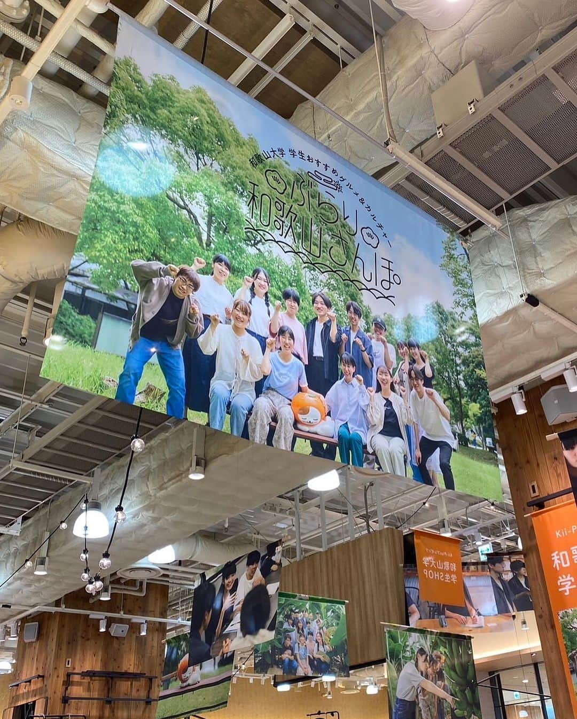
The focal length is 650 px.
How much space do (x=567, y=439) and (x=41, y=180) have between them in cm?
505

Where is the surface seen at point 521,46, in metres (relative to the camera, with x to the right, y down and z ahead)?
(1.45, -1.95, 4.04)

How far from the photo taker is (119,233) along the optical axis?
9.37 ft

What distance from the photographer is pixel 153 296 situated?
9.41ft

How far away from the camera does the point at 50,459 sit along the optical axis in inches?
361

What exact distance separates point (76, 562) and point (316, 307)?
7.84 m

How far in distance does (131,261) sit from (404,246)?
6.72 feet

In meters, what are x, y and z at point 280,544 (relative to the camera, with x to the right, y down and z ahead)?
(-0.06, 1.31, 4.58)

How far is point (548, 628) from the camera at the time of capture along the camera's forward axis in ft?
21.4

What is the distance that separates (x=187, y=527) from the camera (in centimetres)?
843

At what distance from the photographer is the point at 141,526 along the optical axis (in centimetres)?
841

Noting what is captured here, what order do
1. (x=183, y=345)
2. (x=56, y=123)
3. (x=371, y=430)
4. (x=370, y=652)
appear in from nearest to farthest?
(x=183, y=345), (x=371, y=430), (x=56, y=123), (x=370, y=652)

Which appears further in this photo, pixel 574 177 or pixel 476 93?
pixel 574 177

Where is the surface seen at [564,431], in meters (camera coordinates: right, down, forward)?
(2.66, 0.70, 6.25)

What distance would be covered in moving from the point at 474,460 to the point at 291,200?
1.88 metres

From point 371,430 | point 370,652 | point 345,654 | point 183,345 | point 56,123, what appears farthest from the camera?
point 370,652

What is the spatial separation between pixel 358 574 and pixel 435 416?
4.46m

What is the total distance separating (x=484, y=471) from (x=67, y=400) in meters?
5.48

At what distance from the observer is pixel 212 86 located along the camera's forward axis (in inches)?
145

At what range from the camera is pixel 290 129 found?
395 cm

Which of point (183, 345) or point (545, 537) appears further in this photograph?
point (545, 537)

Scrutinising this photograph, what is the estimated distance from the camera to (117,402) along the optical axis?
789cm

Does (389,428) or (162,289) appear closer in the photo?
(162,289)
